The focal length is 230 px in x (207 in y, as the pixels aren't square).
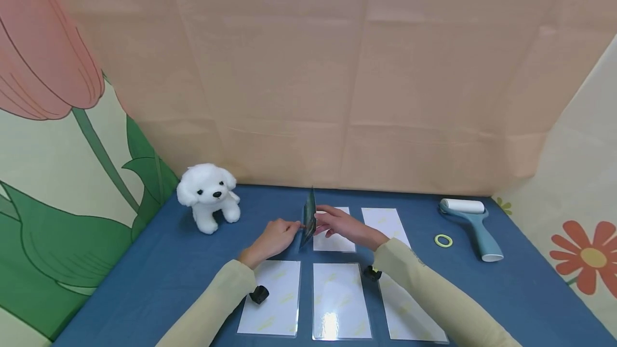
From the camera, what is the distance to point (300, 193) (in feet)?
2.387

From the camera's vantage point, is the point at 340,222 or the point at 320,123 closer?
the point at 340,222

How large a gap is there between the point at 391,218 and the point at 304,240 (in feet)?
0.864

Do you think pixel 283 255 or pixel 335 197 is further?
pixel 335 197

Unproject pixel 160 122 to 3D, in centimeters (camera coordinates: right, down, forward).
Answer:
(-36.8, -13.7, 55.3)

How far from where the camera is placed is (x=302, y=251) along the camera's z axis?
1.809 ft

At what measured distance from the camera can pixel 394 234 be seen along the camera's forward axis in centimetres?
60.7

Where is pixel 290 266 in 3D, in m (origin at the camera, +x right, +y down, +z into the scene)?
(-0.051, 0.235, 0.521)

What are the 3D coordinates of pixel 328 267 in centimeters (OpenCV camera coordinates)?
(3.7, 24.4, 53.3)

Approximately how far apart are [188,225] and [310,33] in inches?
22.95

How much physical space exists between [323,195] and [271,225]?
234 millimetres

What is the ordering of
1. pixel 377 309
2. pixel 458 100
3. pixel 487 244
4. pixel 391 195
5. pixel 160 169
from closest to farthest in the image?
pixel 377 309, pixel 458 100, pixel 487 244, pixel 160 169, pixel 391 195

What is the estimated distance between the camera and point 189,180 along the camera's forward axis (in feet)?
1.630

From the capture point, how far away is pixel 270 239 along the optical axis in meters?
0.478

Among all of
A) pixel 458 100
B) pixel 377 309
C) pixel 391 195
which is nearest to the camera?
pixel 377 309

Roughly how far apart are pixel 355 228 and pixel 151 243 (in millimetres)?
493

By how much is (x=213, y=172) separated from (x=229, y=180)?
0.046 meters

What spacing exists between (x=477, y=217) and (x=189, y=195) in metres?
0.728

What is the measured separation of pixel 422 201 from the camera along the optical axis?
0.720 metres

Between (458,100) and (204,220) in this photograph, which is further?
(204,220)

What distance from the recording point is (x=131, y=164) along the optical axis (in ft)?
1.741

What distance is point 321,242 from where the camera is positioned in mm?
580

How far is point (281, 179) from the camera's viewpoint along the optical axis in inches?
27.13
